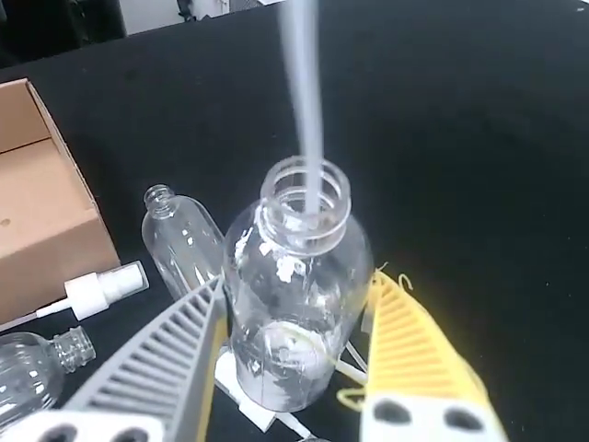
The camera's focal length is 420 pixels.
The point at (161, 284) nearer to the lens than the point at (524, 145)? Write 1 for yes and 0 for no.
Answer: 1
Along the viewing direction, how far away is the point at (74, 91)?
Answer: I'd estimate 39.4 cm.
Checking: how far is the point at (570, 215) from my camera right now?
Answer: 31.4 cm.
